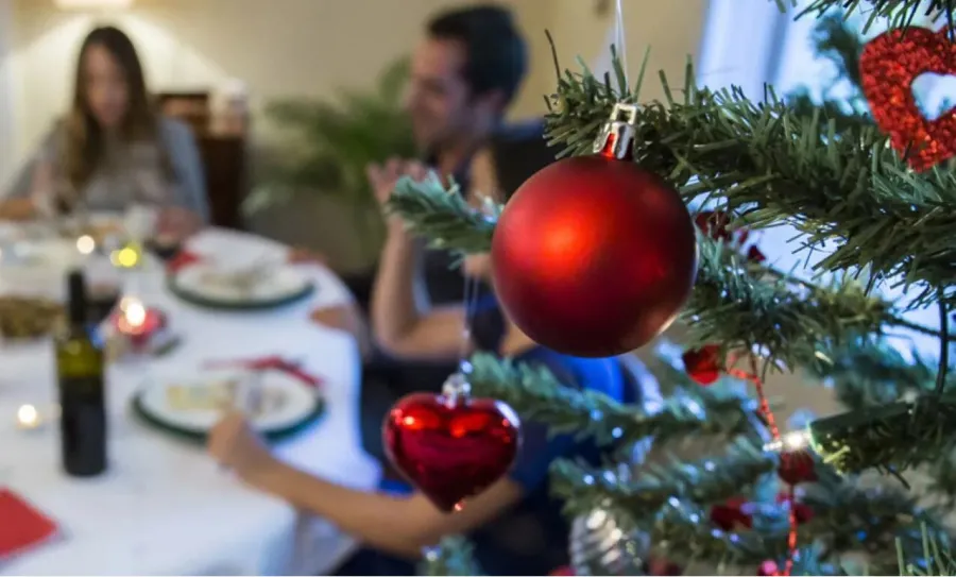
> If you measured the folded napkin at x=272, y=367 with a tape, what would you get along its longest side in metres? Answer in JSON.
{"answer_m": 0.20}
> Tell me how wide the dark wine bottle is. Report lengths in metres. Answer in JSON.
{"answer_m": 0.07}
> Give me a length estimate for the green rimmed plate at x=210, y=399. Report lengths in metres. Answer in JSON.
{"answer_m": 0.30}
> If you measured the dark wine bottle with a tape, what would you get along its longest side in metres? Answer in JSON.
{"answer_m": 0.29}
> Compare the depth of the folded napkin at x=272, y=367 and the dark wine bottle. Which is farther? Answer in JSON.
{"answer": "folded napkin"}
